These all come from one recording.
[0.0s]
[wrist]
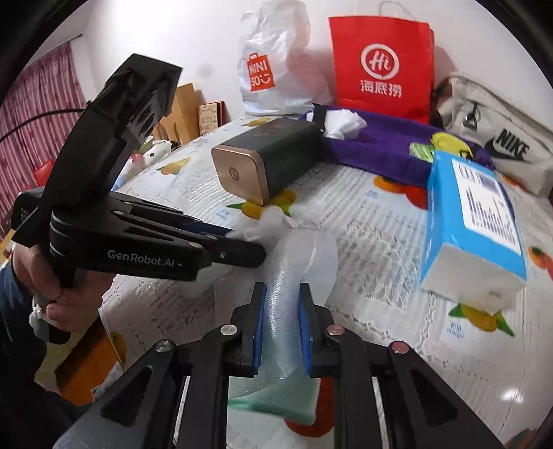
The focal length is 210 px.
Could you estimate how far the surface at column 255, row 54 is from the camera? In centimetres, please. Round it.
37 centimeters

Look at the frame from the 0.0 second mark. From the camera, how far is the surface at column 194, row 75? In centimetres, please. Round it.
74 centimeters

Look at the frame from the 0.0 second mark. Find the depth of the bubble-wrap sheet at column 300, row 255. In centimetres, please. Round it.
12 centimeters

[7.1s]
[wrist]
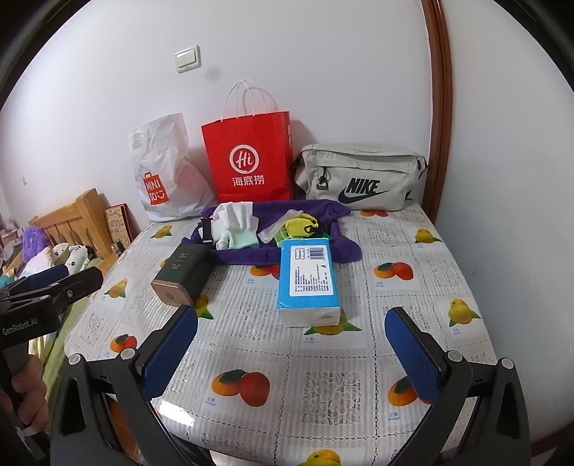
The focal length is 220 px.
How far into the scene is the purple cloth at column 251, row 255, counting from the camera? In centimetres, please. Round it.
44 centimeters

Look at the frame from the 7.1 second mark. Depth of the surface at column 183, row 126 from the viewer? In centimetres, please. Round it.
51 centimeters

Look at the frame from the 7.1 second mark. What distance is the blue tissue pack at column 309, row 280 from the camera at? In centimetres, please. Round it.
34 centimeters

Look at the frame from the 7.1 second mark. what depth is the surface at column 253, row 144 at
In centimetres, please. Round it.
54 centimeters

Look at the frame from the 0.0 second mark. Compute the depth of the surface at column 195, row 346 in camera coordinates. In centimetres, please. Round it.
7 centimeters

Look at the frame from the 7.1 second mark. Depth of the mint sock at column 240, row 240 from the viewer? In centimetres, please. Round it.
50 centimeters

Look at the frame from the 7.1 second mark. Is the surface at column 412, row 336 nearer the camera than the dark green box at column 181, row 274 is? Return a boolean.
true

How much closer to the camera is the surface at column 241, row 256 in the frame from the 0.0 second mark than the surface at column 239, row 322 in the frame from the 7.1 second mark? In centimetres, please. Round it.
20 centimeters

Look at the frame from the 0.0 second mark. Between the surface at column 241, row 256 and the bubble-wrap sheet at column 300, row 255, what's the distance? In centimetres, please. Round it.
5 centimeters

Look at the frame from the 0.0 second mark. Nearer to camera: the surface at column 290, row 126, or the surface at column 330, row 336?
the surface at column 330, row 336

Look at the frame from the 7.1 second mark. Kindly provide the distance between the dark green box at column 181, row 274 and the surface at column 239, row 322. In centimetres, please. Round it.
13 centimeters

